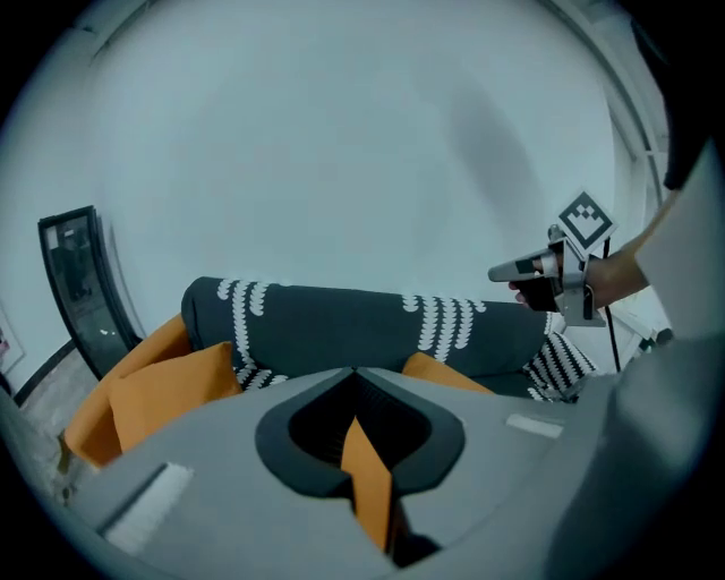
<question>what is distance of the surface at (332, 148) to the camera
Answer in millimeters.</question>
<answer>It's about 378 mm away.</answer>
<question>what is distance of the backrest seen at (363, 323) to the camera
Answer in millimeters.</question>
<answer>It's about 498 mm away.</answer>
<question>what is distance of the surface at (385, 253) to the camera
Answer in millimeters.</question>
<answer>It's about 488 mm away.</answer>
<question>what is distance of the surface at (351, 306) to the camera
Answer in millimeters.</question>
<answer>It's about 498 mm away.</answer>
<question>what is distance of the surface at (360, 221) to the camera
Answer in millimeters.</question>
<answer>It's about 454 mm away.</answer>
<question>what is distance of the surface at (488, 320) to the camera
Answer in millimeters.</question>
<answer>It's about 522 mm away.</answer>
